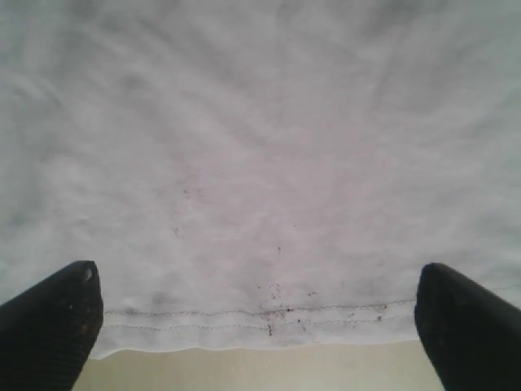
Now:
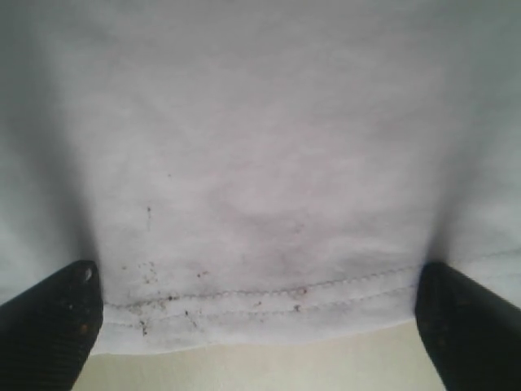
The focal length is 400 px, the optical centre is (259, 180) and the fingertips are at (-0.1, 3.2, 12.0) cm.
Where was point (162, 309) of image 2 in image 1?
[282, 317]
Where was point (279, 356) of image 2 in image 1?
[364, 354]
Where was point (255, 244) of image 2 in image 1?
[350, 274]
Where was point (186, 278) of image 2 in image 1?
[300, 296]
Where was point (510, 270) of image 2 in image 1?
out of view
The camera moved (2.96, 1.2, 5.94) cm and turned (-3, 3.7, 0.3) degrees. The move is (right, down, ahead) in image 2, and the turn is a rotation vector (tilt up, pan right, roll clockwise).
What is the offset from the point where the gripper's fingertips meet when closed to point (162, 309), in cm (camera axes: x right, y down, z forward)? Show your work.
Match in image 1: (282, 317)
Lens distortion: small
Without the rotation = (282, 317) rotated by (3, -3.7, -0.3) degrees = (257, 294)
Disparity in x = 257 - 162 = 95 px
Pixels from centre = 257 - 259 = -2 px
Depth = (focal length * move right - pixels from centre * move ahead) / disparity = (400 * 2.96 - (-2) * 5.94) / 95 = (1184 - (-11.88)) / 95 = 1195.88 / 95 = 12.6 cm
Right of the camera = (x - centre x) * depth / focal length = (162 - 259) * 12.6 / 400 = -3.1 cm
Down from the camera = (y - centre y) * depth / focal length = (309 - 180) * 12.6 / 400 = 4.1 cm
Offset = (right, down, depth) - fingertips = (-3.1, 4.1, 12.6) - (-0.1, 3.2, 12.0) = (-3.0, 0.9, 0.6) cm
Between the fingers? maybe
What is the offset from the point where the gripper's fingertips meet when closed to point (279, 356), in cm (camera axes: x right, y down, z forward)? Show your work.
Match in image 1: (364, 354)
Lens distortion: small
Without the rotation = (364, 354) rotated by (3, -3.7, -0.3) degrees = (336, 327)
Disparity in x = 336 - 279 = 57 px
Pixels from centre = 336 - 259 = 77 px
Depth = (focal length * move right - pixels from centre * move ahead) / disparity = (400 * 2.96 - 77 * 5.94) / 57 = (1184 - 457.38) / 57 = 726.62 / 57 = 12.7 cm
Right of the camera = (x - centre x) * depth / focal length = (279 - 259) * 12.7 / 400 = 0.6 cm
Down from the camera = (y - centre y) * depth / focal length = (356 - 180) * 12.7 / 400 = 5.6 cm
Offset = (right, down, depth) - fingertips = (0.6, 5.6, 12.7) - (-0.1, 3.2, 12.0) = (0.7, 2.4, 0.7) cm
Between the fingers? no
